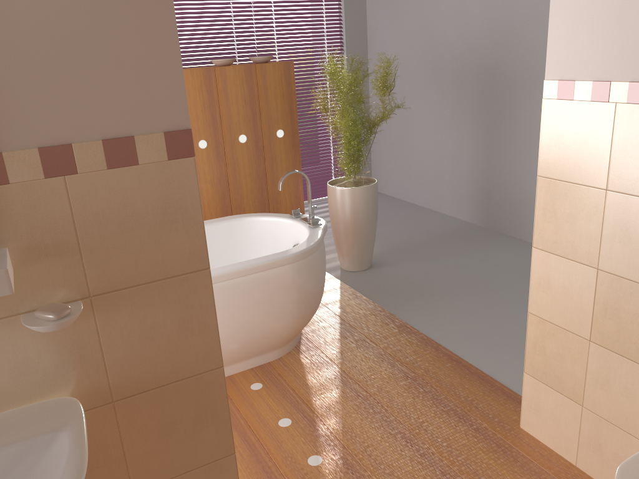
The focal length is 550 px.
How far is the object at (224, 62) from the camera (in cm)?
368.1
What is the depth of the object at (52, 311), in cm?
111.9
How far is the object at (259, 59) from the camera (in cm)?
379.9
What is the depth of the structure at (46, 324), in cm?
112.5
